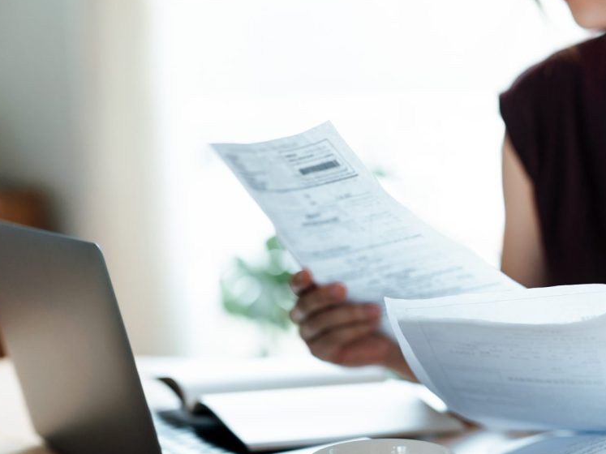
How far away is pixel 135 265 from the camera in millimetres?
2960

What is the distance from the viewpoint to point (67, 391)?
848 millimetres

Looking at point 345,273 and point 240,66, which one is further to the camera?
point 240,66

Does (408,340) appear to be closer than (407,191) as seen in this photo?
Yes

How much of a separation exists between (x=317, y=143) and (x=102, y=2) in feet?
7.55

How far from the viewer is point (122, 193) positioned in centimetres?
296

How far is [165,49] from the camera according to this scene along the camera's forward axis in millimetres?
2862

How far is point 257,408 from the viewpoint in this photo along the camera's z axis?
37.5 inches

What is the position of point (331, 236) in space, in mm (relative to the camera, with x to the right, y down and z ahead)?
(26, 9, 886)

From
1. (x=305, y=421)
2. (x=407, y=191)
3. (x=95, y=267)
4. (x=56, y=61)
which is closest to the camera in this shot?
(x=95, y=267)

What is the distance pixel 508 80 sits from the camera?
2468 mm

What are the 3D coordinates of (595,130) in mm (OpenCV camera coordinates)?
(383, -126, 1243)

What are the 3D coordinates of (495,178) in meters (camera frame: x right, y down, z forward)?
(0.52, -0.13, 2.58)

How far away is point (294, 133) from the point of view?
0.76 meters

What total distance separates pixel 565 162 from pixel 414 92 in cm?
138

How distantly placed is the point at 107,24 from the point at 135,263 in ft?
2.35

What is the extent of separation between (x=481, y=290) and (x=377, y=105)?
1.88 m

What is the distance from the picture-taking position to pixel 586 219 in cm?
122

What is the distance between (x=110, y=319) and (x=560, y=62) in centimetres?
83

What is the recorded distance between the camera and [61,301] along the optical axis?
78cm

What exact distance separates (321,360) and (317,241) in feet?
0.83

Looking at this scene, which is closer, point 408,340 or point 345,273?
point 408,340

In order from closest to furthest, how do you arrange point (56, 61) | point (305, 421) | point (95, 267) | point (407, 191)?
point (95, 267) < point (305, 421) < point (407, 191) < point (56, 61)
